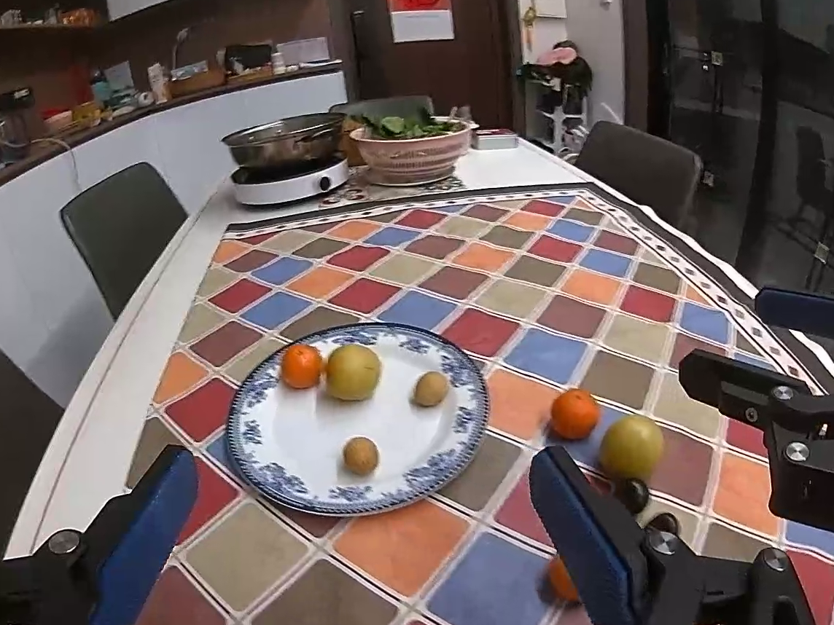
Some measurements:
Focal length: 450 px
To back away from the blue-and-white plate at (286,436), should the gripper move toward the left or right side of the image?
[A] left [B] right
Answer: B
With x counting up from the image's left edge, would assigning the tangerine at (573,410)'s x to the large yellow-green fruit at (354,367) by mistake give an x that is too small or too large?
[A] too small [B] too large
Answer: B
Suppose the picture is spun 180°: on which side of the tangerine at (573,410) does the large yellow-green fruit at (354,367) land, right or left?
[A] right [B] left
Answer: A
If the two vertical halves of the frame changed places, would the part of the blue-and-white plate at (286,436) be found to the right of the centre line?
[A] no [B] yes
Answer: B
